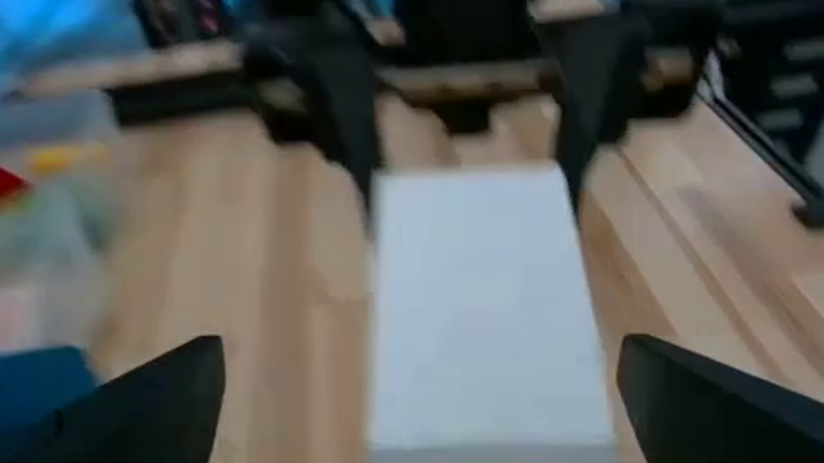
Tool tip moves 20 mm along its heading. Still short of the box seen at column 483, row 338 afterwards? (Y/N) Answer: Y
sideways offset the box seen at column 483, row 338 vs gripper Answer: 17 mm right
